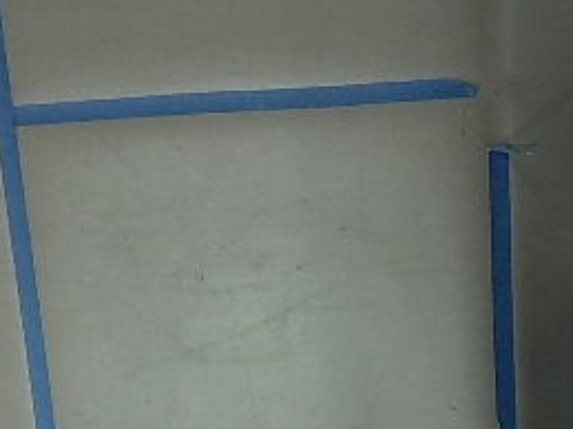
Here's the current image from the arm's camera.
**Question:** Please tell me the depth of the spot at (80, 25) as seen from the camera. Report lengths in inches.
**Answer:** ~20.3 in

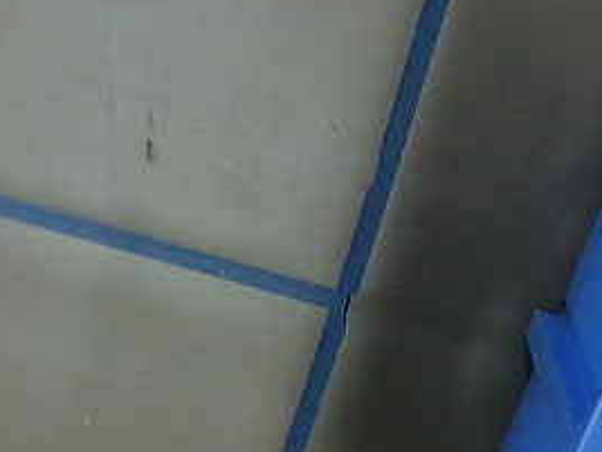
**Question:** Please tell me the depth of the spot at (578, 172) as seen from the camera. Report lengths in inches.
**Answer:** ~17.4 in

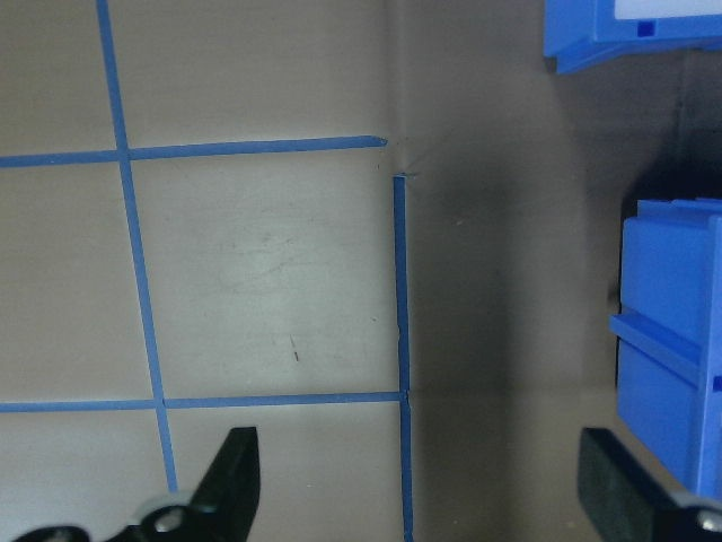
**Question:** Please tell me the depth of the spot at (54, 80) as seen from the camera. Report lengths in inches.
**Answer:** ~17.5 in

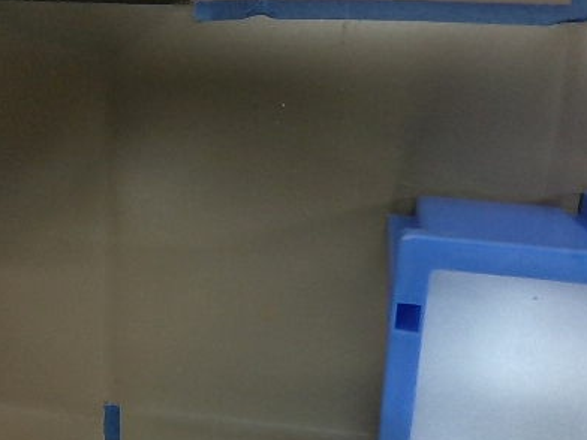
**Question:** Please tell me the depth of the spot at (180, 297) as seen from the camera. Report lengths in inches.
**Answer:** ~15.6 in

